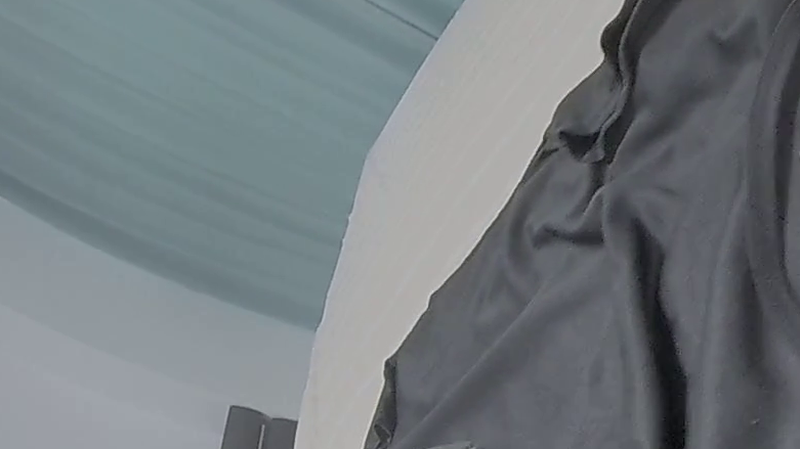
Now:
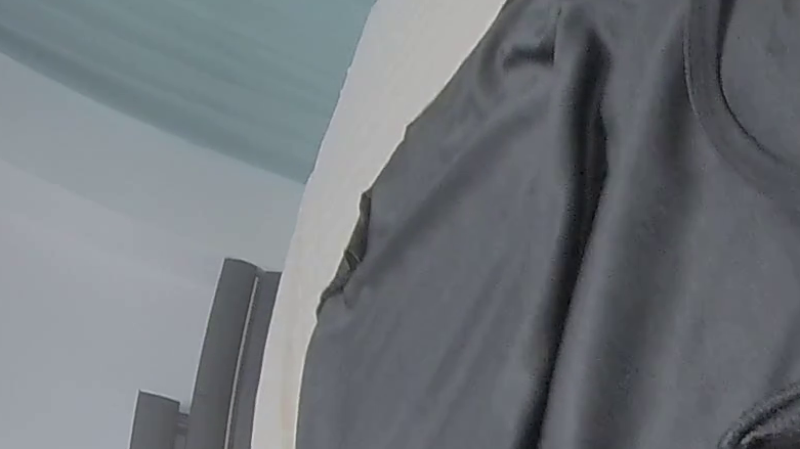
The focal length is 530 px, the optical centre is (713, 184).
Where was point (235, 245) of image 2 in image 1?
[240, 393]
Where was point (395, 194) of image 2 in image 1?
[426, 368]
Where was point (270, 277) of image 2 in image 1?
[281, 426]
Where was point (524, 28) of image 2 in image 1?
[551, 203]
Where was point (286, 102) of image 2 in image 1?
[285, 246]
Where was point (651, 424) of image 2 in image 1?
out of view
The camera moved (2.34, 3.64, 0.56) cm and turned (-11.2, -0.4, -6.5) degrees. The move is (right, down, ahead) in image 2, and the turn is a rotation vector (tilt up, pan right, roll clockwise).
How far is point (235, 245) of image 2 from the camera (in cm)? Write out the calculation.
Same point in image 1: (240, 393)
Lens distortion: too large to triangulate
Depth ≈ 181.8 cm
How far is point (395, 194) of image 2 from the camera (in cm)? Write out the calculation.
Same point in image 1: (426, 368)
Lens distortion: too large to triangulate
Depth ≈ 39.3 cm
